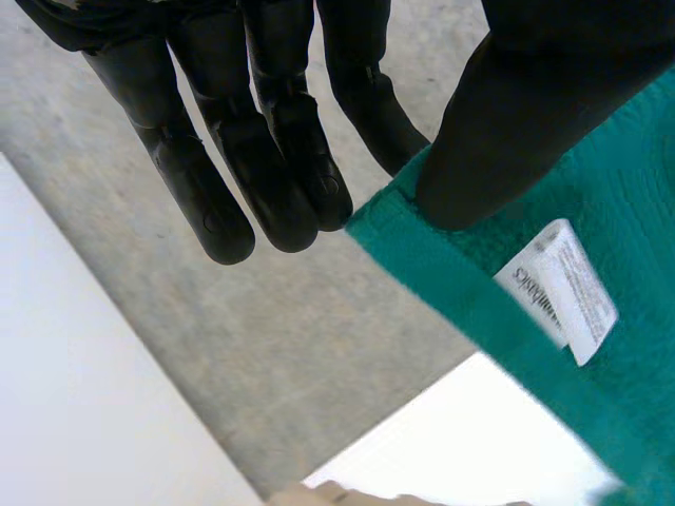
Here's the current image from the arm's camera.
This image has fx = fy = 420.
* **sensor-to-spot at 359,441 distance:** 70 cm
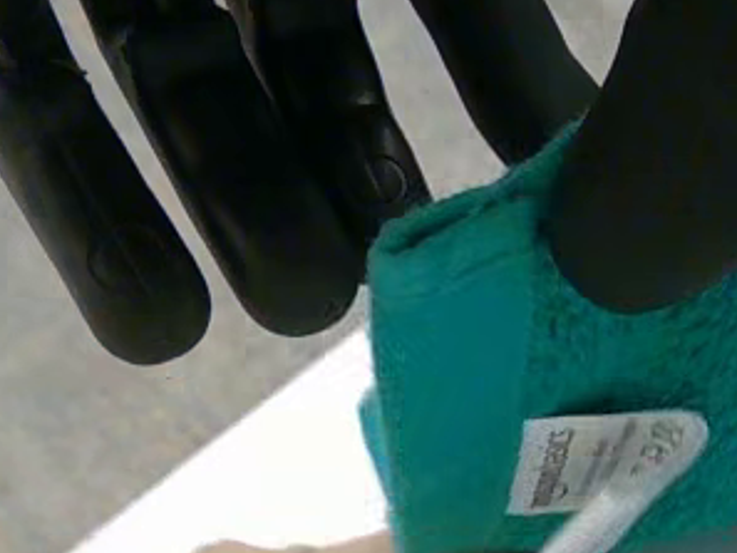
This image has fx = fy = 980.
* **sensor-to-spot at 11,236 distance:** 60 cm
